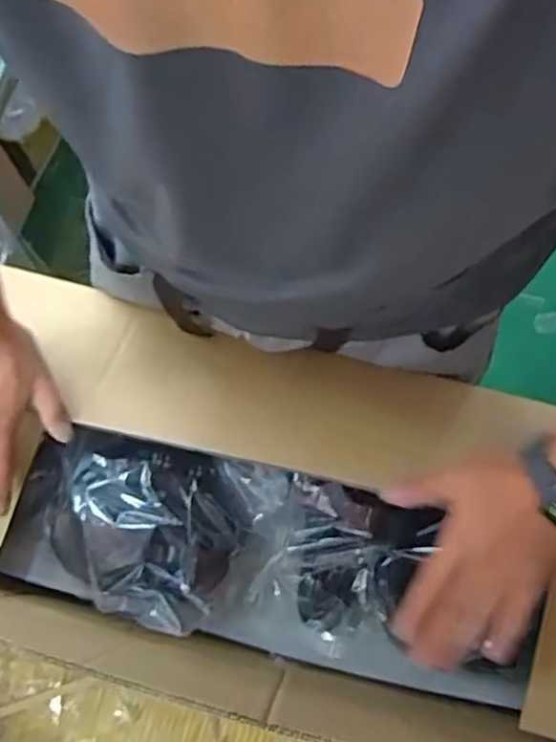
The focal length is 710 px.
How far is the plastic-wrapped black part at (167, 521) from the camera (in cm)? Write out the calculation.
Edge pixels: (61, 451), (284, 499)
Actual span ≈ 21.7 cm
Span in pixels = √((284 − 61)² + (499 − 451)²) = 228 px
Depth = focal length × actual span ÷ span in pixels = 710 × 21.7 ÷ 228 = 67.6 cm
